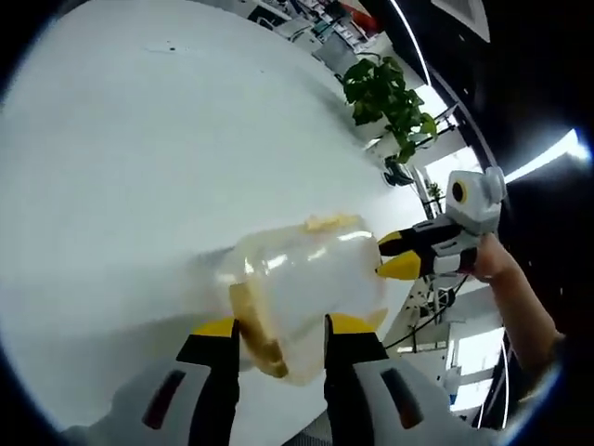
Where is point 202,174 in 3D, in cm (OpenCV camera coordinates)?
(-8.8, -5.1, 17.8)

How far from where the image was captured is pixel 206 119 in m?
0.198

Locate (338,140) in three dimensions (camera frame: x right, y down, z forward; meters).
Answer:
(0.116, -0.209, 0.450)

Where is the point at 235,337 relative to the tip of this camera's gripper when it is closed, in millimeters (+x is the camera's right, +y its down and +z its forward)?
(-26, 6, -40)

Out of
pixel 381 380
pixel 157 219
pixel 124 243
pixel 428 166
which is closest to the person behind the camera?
pixel 381 380

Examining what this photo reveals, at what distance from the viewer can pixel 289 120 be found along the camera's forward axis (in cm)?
32.3

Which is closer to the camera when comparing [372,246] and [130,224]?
[130,224]

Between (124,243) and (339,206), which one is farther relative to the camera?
(339,206)

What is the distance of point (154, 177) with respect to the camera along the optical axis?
0.141m

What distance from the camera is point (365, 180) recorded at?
481mm

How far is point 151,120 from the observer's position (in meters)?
0.147

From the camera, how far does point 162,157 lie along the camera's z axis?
15.0cm

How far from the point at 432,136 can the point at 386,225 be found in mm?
366

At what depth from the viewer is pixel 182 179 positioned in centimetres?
16.0

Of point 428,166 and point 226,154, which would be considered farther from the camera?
point 428,166

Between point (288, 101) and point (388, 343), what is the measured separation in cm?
250.0

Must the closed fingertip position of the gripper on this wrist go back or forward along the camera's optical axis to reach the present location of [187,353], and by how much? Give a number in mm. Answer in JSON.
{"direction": "back", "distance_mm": 66}

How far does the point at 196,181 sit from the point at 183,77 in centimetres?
17.7

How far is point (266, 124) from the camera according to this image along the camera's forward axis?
10.78 inches

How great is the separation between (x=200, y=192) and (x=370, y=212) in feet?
1.249

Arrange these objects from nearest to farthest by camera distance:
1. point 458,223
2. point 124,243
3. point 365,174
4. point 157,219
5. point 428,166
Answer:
point 124,243 → point 157,219 → point 458,223 → point 365,174 → point 428,166

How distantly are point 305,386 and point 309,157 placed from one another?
13.36 inches

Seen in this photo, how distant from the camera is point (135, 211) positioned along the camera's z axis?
0.122 m

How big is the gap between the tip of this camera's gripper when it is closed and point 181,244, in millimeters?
97

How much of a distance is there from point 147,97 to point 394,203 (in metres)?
0.737

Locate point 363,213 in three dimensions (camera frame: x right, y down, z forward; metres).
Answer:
(0.154, -0.025, 0.403)

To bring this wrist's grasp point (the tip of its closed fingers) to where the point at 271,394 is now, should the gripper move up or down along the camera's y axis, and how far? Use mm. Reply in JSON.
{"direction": "down", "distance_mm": 121}
